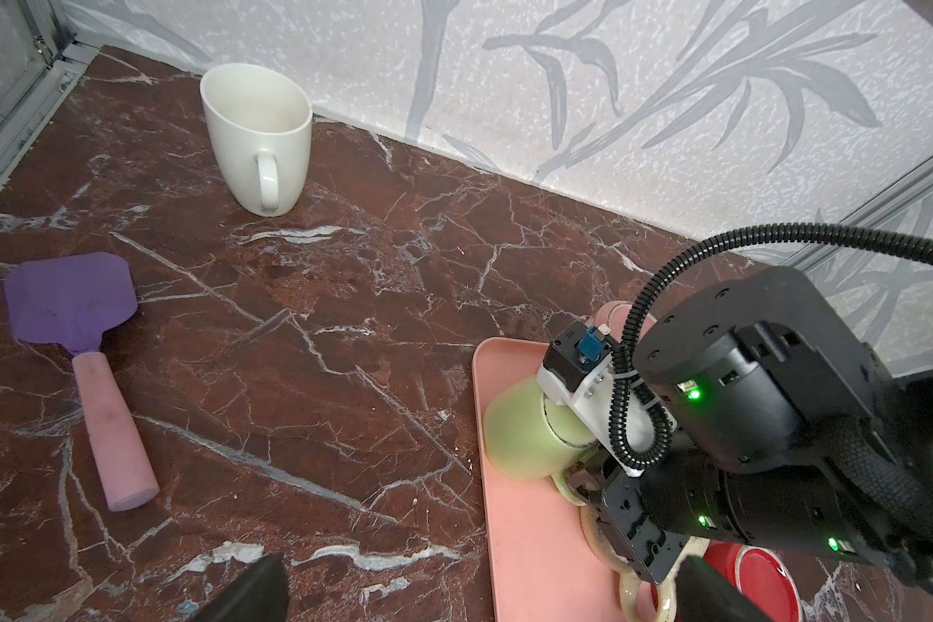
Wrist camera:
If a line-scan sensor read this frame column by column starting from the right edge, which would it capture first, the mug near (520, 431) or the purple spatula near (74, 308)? the mug
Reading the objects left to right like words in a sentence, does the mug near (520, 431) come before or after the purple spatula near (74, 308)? after
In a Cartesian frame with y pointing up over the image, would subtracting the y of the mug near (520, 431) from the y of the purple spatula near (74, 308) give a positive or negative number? positive
